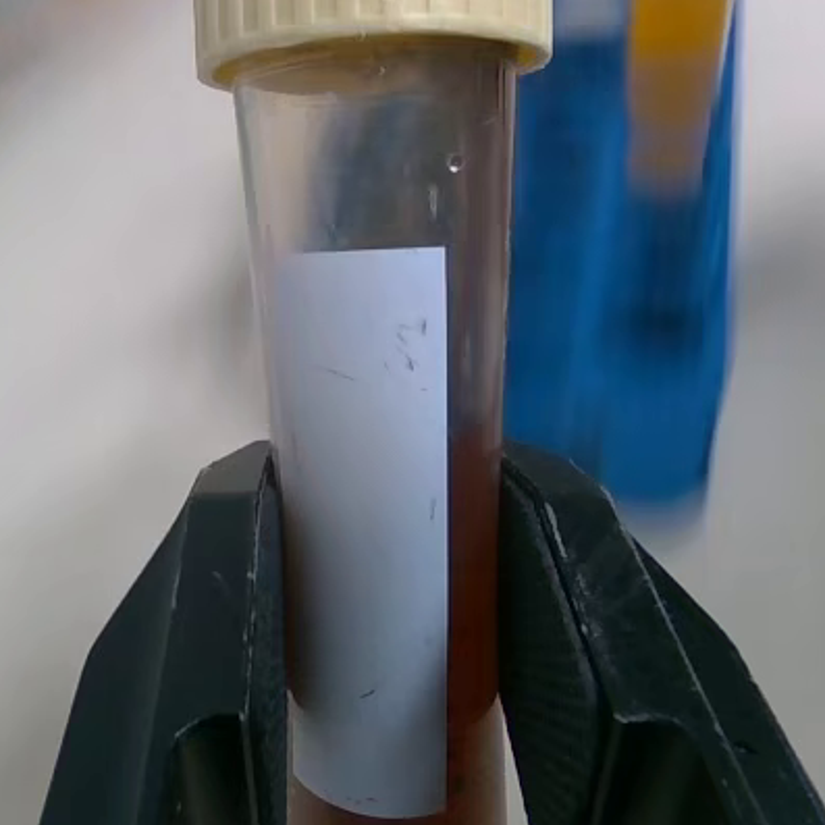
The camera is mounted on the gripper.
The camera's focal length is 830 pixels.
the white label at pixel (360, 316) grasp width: 1.5 cm
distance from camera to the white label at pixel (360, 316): 7.2 cm
